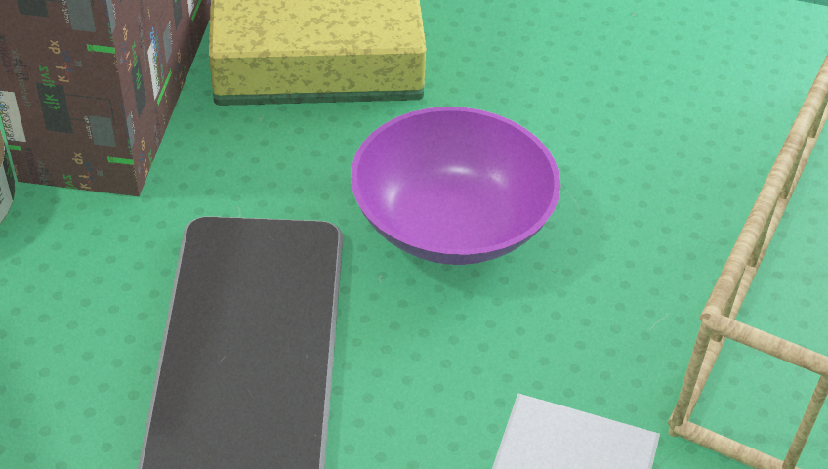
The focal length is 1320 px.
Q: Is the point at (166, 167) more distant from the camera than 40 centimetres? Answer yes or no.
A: Yes
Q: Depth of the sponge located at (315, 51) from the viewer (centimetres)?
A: Around 66.4 centimetres
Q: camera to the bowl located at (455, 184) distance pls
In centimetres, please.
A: Around 64.5 centimetres
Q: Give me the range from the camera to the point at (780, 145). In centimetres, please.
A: Around 67.9 centimetres
